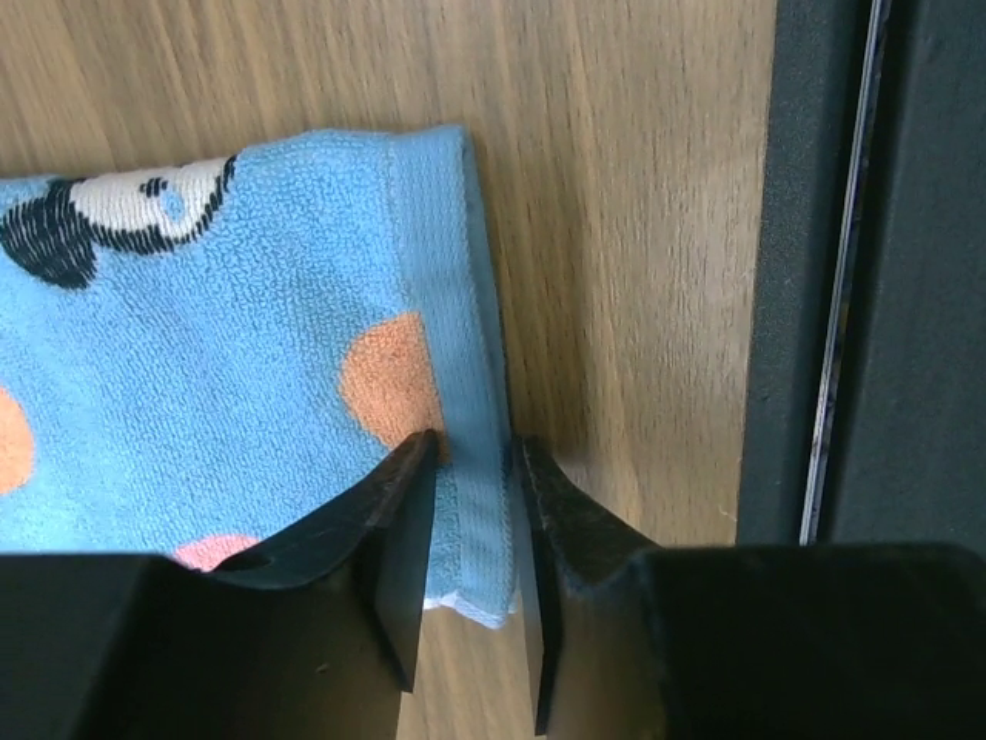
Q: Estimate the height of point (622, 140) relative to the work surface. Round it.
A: approximately 0 in
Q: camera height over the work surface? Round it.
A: approximately 5 in
